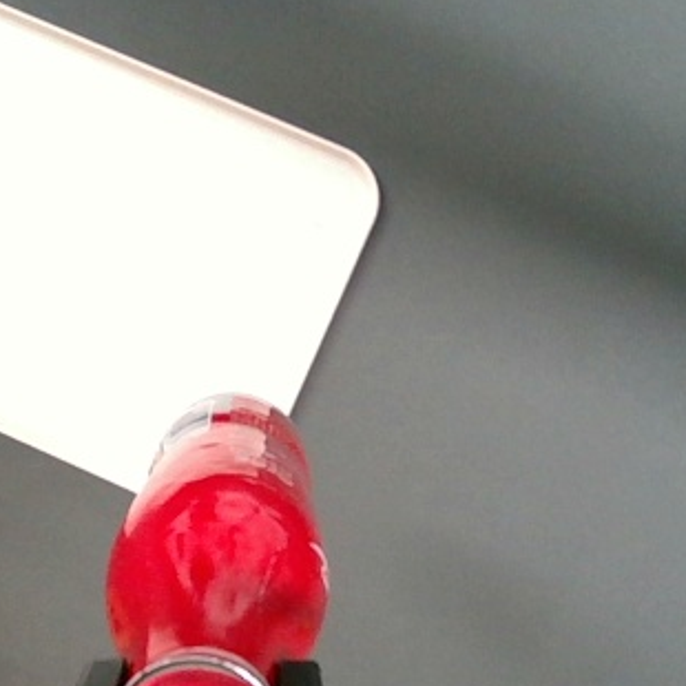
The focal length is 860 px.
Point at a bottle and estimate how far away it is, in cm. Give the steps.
Pixel: (217, 572)
Edge pixels: (113, 636), (315, 636)
Span in pixels = 315 - 113 = 202 px
Physical span ≈ 3.9 cm
Distance from the camera = focal length · physical span / span in pixels = 860 · 3.9 / 202 = 16.6 cm
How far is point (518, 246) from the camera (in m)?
0.552
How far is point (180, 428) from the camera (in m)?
0.227
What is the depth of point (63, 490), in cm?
59.1
